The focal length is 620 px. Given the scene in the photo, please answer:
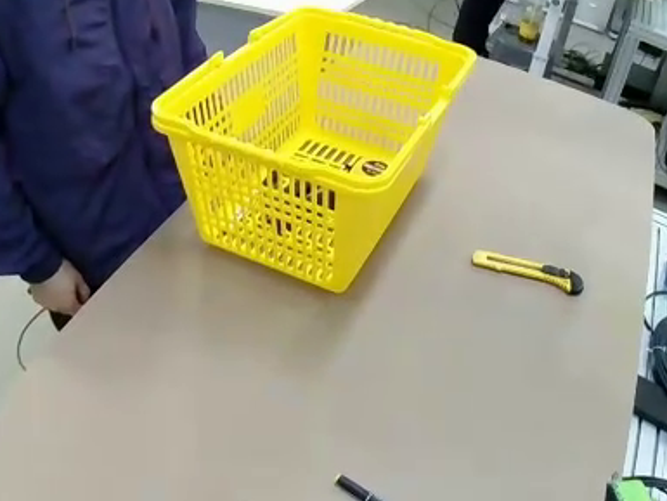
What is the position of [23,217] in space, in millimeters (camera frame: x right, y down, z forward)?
(-429, -57, 799)

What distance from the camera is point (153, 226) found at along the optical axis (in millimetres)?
924

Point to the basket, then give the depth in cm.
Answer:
[316, 137], 92.2 cm

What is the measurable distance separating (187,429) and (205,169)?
258mm

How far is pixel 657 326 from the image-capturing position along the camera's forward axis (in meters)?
0.90

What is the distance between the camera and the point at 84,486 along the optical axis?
0.51 metres

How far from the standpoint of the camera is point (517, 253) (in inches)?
30.77

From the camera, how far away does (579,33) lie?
338.7 cm

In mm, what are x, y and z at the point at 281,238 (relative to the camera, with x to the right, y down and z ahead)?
(-55, -14, 662)

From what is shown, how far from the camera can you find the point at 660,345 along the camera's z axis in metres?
0.87

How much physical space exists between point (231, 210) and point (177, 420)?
22.7 cm

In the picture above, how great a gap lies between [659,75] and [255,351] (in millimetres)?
2775

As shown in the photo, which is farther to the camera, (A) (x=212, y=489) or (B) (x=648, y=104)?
(B) (x=648, y=104)

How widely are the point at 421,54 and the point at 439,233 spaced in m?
0.24

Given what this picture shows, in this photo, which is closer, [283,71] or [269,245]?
[269,245]

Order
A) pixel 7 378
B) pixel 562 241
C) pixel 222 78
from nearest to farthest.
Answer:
pixel 222 78, pixel 562 241, pixel 7 378

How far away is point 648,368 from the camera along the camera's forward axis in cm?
84.4

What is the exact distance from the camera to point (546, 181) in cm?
90.9
